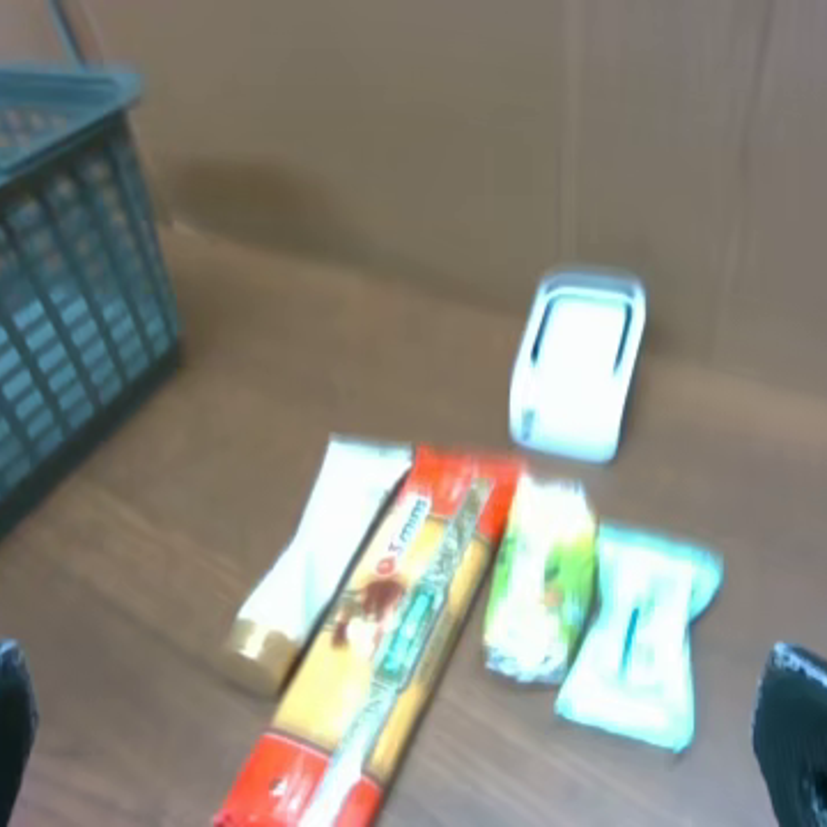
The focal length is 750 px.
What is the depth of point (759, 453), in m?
0.572
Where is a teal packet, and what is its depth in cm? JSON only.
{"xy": [623, 697], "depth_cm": 44.1}
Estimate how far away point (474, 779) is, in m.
0.437
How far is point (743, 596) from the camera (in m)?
0.493
